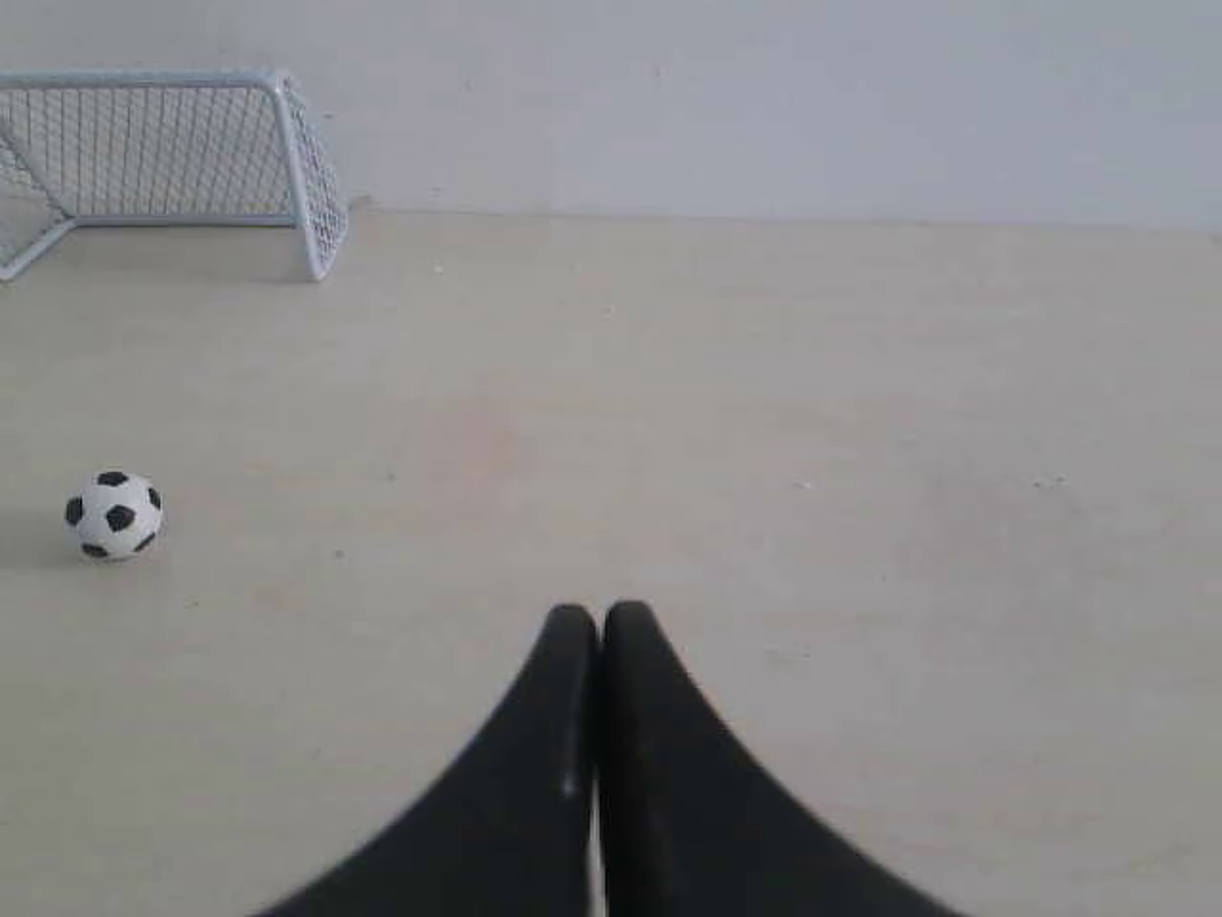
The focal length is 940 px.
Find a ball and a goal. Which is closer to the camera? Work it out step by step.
Ball: pixel (111, 514), depth ≈ 36.7 cm
Goal: pixel (107, 148), depth ≈ 61.9 cm
Comparison: 36.7 < 61.9
Answer: ball
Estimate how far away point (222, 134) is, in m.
0.608
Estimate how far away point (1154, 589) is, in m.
0.371
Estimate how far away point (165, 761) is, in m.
0.310
